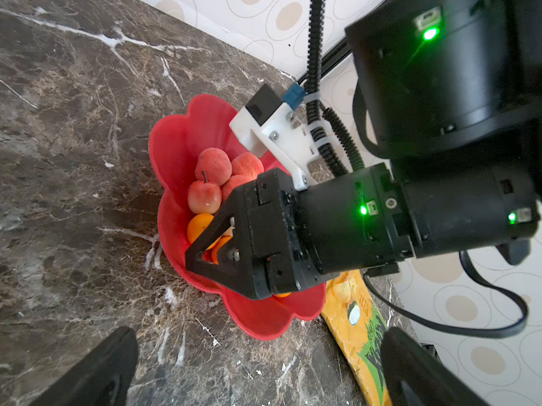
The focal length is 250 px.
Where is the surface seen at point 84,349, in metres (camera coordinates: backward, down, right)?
(-0.160, 0.091, -0.123)

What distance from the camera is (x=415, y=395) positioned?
0.081m

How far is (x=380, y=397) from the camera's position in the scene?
1.174ft

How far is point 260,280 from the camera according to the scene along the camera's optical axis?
14.8cm

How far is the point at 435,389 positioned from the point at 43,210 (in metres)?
0.233

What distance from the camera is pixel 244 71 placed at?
48.0 cm

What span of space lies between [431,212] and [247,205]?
97 millimetres

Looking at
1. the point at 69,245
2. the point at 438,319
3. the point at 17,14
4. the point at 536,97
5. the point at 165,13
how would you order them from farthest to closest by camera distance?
the point at 438,319 > the point at 165,13 > the point at 17,14 > the point at 69,245 > the point at 536,97

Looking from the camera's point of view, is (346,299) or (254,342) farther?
(346,299)

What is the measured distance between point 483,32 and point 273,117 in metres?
0.124

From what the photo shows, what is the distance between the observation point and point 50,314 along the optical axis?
153 mm

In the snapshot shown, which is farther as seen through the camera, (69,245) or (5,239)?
(69,245)

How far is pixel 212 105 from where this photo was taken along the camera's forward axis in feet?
0.918

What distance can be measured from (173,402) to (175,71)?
34.5cm

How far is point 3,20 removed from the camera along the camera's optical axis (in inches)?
7.70

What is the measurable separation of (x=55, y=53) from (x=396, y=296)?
70.2 centimetres

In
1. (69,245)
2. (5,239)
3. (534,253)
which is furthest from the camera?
(534,253)

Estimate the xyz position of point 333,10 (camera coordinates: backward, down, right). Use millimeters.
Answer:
(-552, -398, 136)

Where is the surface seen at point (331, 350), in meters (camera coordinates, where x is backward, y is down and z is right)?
(-0.348, 0.187, 0.080)

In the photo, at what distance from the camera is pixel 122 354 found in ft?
0.275

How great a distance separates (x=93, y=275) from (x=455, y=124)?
23.1cm

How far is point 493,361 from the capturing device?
0.590 m

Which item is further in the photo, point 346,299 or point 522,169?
point 346,299
